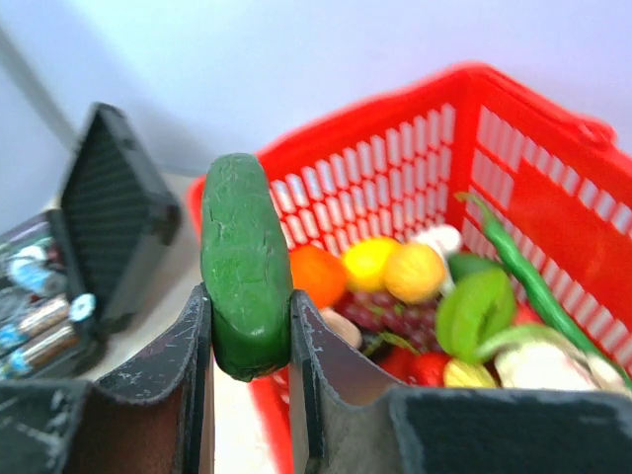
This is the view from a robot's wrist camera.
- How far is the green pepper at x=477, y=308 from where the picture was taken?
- 40.0 centimetres
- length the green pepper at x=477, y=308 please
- 9.6 centimetres
